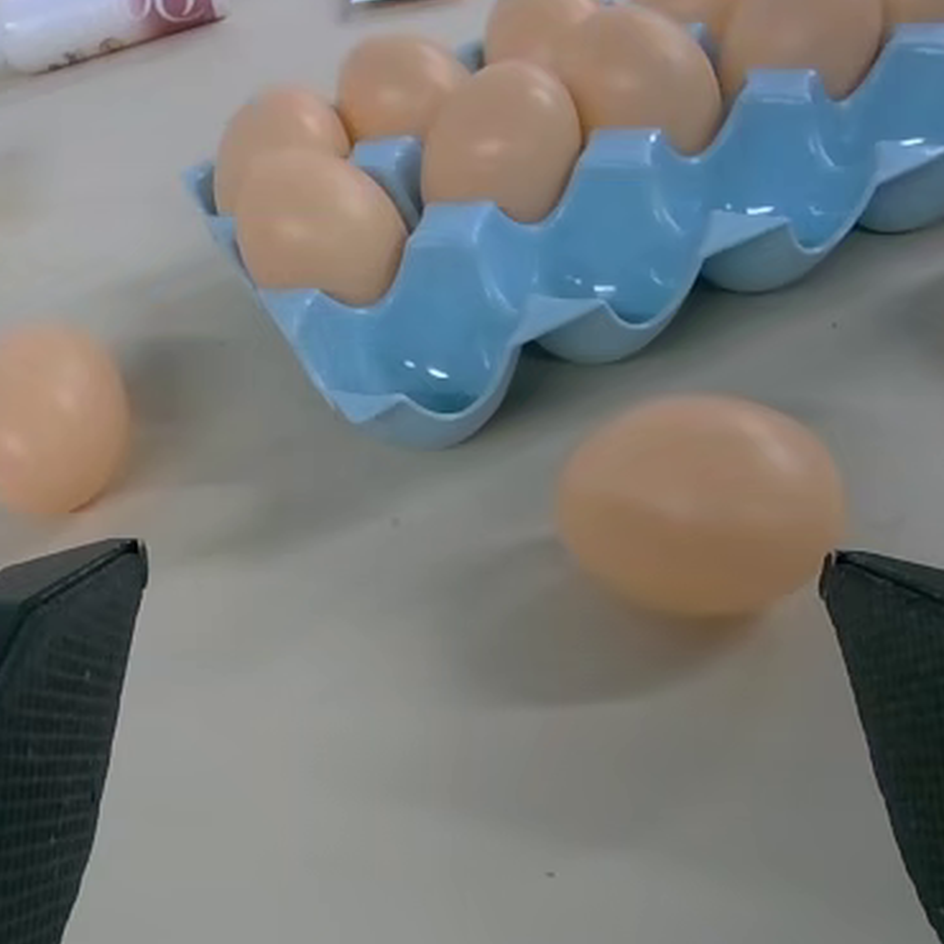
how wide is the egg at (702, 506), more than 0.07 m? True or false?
false

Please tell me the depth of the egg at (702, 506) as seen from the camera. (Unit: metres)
The camera is separated from the egg at (702, 506) by 0.160 m.

